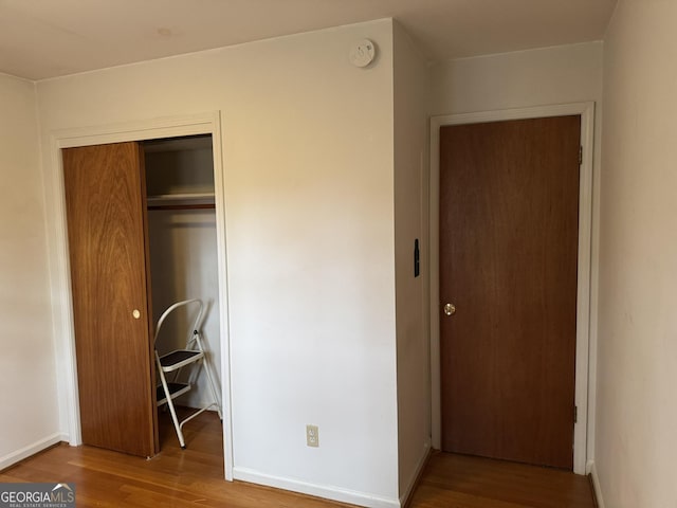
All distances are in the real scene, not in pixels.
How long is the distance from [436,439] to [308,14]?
98.6 inches

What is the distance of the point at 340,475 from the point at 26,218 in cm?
245

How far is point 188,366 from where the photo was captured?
3672 mm

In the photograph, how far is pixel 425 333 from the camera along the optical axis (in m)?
2.84

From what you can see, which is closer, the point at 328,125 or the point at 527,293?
the point at 328,125

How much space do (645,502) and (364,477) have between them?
1.30 m

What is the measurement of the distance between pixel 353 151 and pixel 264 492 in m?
1.85

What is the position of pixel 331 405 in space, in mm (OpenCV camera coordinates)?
(-35, 773, 2422)

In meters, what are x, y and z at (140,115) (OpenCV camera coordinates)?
(-1.13, -0.79, 2.71)

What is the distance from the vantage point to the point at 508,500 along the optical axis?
2.46 m

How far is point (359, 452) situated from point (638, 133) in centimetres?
185

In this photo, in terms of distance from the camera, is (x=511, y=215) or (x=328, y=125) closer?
(x=328, y=125)

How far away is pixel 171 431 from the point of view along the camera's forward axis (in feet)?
10.9

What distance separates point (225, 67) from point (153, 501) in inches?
91.0

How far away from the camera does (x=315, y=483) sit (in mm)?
2500

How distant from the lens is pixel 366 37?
7.15 ft

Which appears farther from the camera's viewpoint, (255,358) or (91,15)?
(255,358)

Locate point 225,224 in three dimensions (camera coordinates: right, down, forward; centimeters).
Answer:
(-61, -16, 256)

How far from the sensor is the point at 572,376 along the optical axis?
2691 millimetres

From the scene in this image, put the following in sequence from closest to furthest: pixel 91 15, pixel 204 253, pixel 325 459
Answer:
pixel 91 15 → pixel 325 459 → pixel 204 253

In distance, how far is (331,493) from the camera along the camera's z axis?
246cm

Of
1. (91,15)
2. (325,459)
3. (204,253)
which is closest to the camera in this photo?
(91,15)

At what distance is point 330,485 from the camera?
97.1 inches
